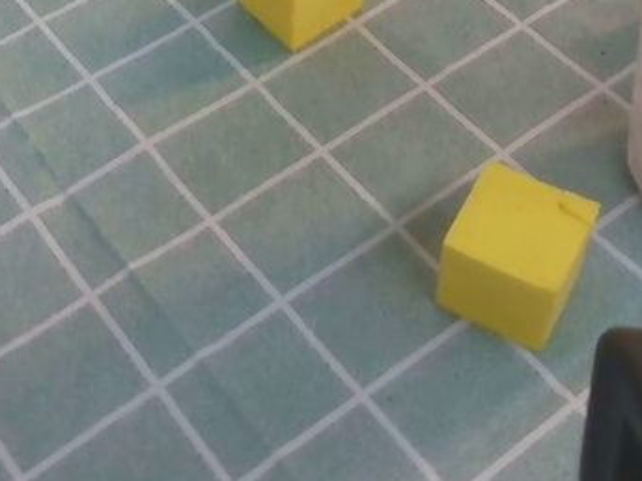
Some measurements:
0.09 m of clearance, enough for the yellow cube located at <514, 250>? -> Yes.
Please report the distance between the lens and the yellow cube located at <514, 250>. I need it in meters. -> About 0.329 m.
